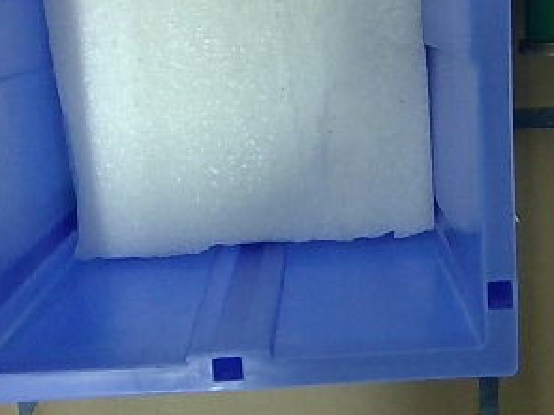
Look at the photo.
Looking at the spot at column 83, row 134 and the spot at column 399, row 318, what sits nearer the lens is the spot at column 399, row 318.
Looking at the spot at column 342, row 397 and the spot at column 350, row 169, what sits nearer the lens is the spot at column 350, row 169.
Looking at the spot at column 547, row 113 and the spot at column 241, row 310, what sits nearer the lens is the spot at column 241, row 310.
The vector from the spot at column 138, row 305 to the spot at column 342, row 397 has a length of 0.15 metres.
